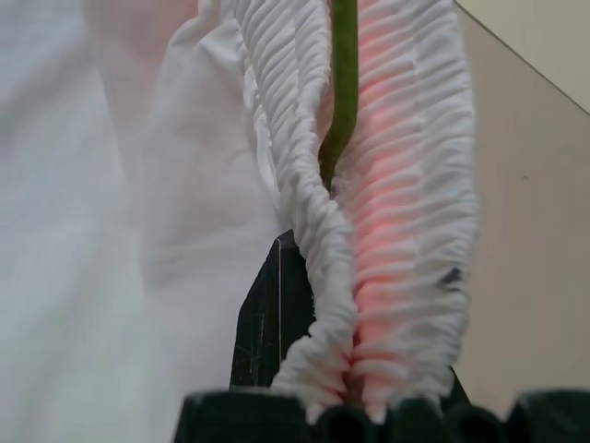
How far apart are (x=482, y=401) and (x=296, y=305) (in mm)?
116

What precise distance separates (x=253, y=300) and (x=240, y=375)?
1.5 centimetres

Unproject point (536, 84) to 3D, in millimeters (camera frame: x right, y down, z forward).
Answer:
(157, -86, 232)

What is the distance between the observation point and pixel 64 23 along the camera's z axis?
17.5cm

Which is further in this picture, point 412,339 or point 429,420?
point 412,339

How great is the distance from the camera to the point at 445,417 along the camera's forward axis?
0.055m

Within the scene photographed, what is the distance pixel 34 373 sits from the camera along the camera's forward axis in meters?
0.120

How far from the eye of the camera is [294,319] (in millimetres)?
70

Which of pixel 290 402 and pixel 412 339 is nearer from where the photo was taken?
pixel 290 402

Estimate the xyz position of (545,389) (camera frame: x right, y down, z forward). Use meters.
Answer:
(0.106, 0.071, 0.150)

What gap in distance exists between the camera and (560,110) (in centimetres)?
22.6

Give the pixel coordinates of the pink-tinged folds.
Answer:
(406, 185)

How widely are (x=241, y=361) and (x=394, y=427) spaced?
31 mm

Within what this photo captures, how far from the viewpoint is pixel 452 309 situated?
8.0cm

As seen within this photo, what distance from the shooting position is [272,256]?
7.5 cm

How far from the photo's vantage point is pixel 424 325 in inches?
3.06
